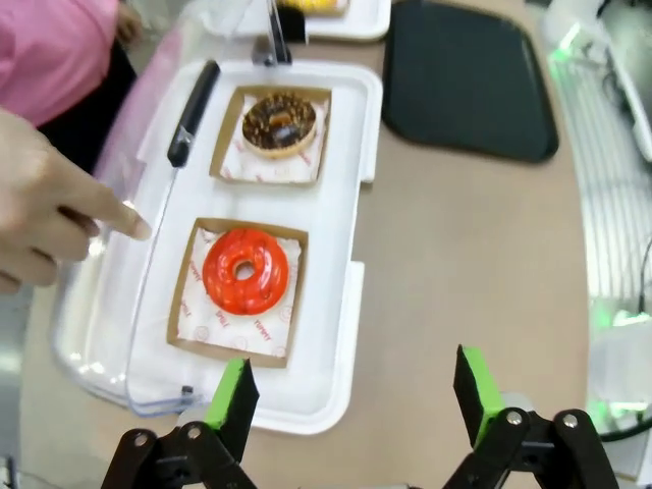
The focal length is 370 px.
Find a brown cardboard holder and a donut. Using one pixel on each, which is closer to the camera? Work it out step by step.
Brown cardboard holder: at (214, 224), depth ≈ 40.2 cm
Donut: at (250, 295), depth ≈ 36.5 cm
Compare the depths: 36.5 < 40.2
Closer to the camera: donut
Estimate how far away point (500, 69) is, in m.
0.501
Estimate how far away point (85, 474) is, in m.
0.348
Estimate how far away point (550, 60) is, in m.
0.679
